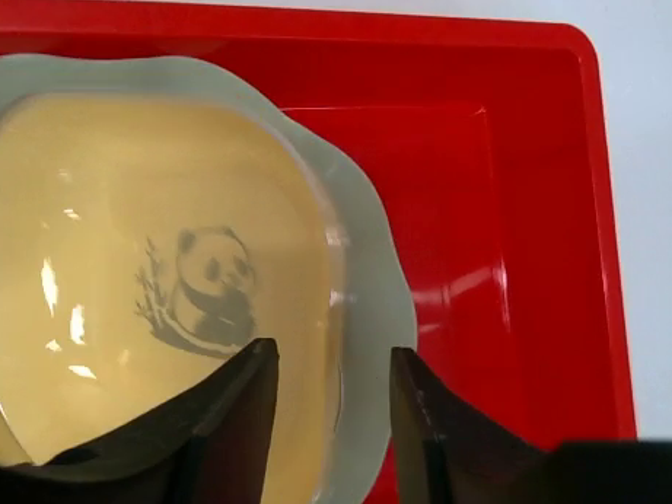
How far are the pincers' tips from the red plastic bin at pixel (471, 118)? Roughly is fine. around 0.24 m
